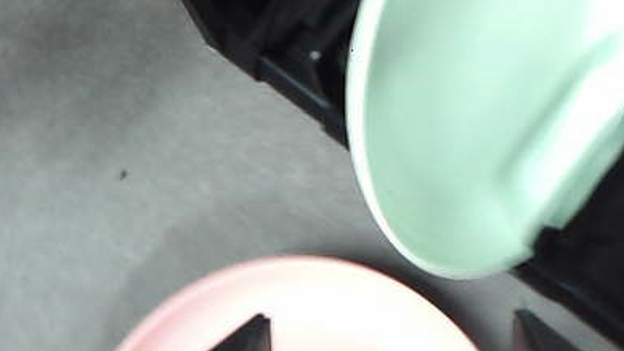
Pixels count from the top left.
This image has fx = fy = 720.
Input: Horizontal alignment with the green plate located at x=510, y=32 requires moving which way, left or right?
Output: right
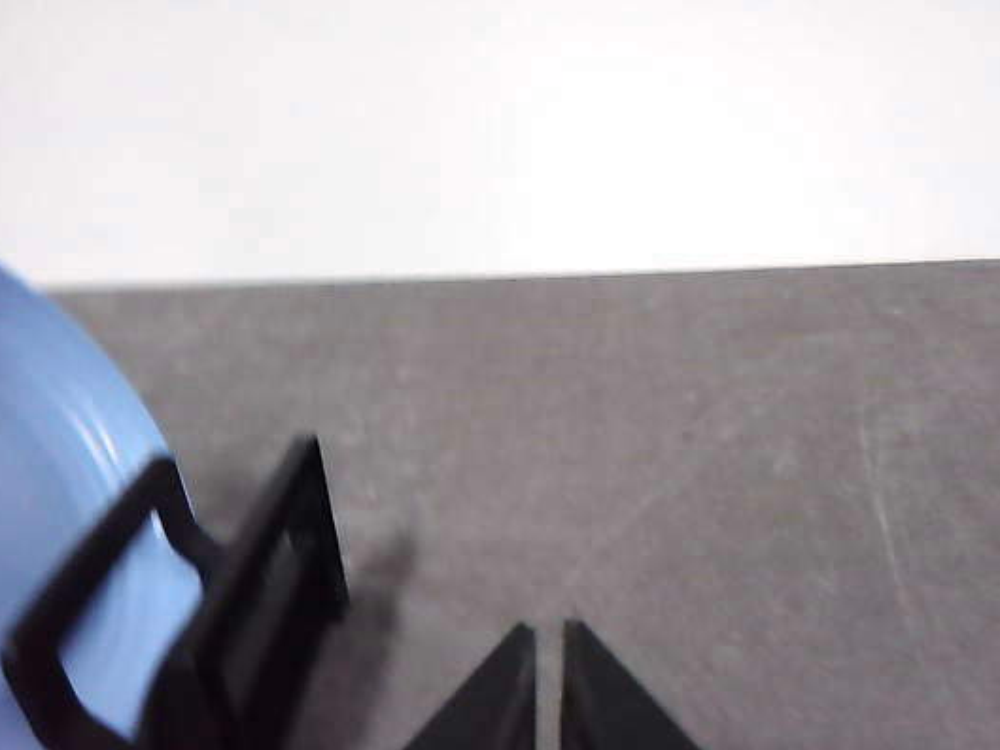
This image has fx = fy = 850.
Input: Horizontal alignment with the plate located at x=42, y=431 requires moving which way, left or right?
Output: left
